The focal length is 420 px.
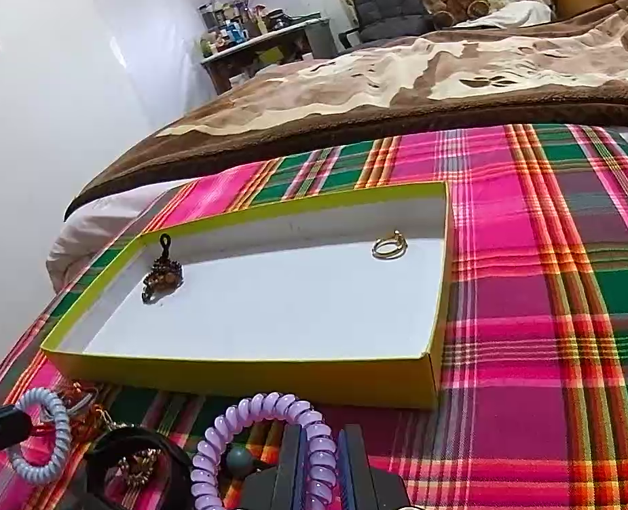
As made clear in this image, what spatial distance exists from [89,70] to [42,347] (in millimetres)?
1888

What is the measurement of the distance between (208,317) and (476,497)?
0.201 m

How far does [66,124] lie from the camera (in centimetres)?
153.6

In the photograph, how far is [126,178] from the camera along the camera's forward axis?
31.57 inches

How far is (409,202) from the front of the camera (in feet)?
0.894

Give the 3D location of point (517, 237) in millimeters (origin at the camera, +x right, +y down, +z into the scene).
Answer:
(126, -15, 241)

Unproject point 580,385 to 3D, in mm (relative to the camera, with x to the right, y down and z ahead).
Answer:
(114, 50, 145)

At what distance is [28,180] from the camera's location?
53.42 inches

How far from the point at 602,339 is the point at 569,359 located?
0.85 inches

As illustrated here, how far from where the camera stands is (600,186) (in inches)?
10.15

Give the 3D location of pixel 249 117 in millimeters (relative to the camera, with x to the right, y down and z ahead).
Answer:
(-155, -340, 979)

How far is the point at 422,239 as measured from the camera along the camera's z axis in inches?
10.51

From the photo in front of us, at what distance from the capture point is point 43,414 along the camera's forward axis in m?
0.220

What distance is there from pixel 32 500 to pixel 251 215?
0.845 ft

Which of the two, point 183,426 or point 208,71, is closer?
point 183,426

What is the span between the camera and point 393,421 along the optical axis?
16.4 centimetres

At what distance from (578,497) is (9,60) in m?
1.981

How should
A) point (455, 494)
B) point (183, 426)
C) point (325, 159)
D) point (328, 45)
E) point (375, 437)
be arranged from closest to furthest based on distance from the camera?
point (455, 494)
point (375, 437)
point (183, 426)
point (325, 159)
point (328, 45)

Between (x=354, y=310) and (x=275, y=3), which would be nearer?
(x=354, y=310)

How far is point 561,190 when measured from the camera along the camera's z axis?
267 mm

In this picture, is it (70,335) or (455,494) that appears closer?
(455,494)

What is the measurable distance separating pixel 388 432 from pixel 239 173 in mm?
411

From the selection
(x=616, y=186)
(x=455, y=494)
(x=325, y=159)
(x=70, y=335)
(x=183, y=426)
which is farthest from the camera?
(x=325, y=159)
